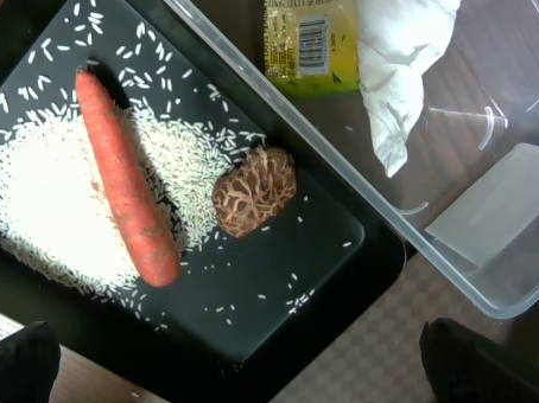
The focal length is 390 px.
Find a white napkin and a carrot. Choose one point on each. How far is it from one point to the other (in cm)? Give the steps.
White napkin: at (406, 18), depth ≈ 21.7 cm
Carrot: at (145, 232), depth ≈ 22.9 cm
Gap across the image ≈ 19.4 cm
Depth gap = 22.9 − 21.7 = 1.2 cm
Straight-line distance = √(gap across the image² + depth gap²) = √(19.4² + 1.2²) = 19.4 cm
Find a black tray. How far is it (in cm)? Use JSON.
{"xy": [216, 365], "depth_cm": 30.9}
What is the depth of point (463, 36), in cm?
25.2
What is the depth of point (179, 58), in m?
0.226
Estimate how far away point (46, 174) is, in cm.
23.4
